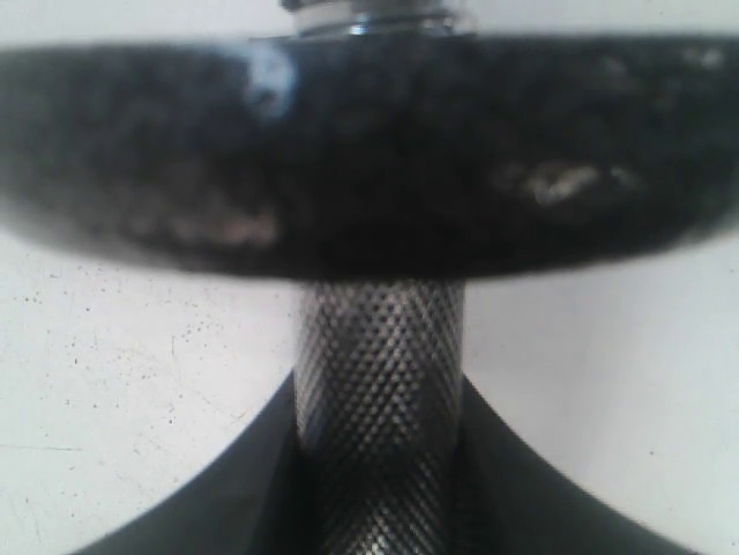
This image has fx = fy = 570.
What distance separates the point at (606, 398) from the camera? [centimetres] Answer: 15.1
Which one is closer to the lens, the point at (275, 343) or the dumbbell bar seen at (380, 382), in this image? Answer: dumbbell bar seen at (380, 382)
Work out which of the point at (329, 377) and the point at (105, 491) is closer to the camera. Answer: point at (329, 377)
